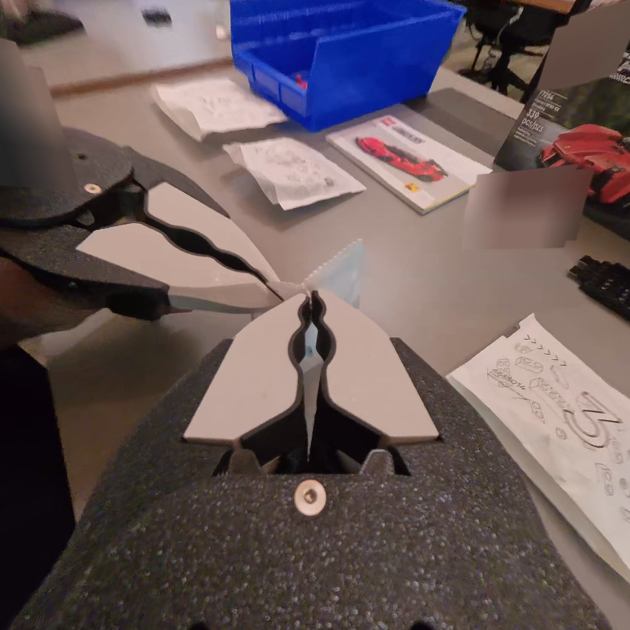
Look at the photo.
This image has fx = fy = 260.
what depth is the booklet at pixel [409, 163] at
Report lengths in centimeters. 35.6
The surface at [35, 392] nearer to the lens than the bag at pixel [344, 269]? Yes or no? no
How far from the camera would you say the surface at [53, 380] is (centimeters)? 19.8
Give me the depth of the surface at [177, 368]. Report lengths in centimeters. 20.6
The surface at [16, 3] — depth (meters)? 0.529
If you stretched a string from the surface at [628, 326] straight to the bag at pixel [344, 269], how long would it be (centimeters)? 28.1
